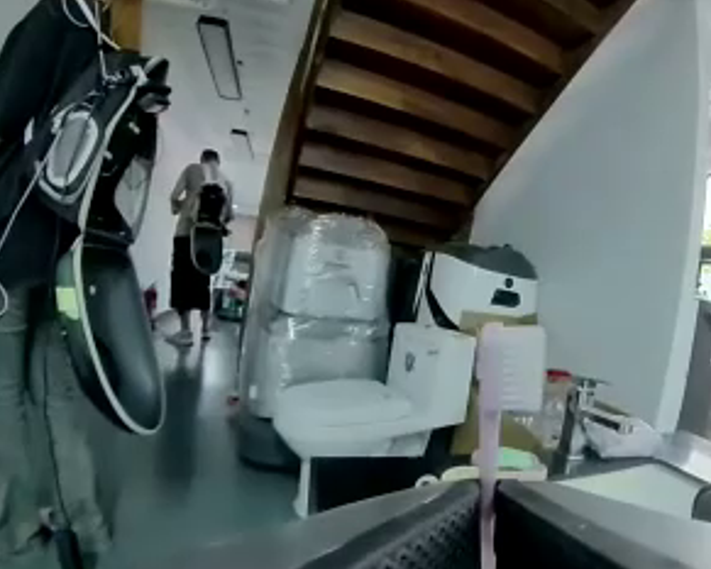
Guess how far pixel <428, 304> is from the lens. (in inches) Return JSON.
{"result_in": 69.4}
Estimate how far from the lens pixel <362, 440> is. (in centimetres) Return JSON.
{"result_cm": 116.7}
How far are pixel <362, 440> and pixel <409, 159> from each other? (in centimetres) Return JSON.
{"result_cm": 184.6}
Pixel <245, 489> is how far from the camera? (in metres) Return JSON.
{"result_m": 1.367}
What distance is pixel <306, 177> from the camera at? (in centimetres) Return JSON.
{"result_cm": 255.9}
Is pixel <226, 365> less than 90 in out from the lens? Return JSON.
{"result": false}
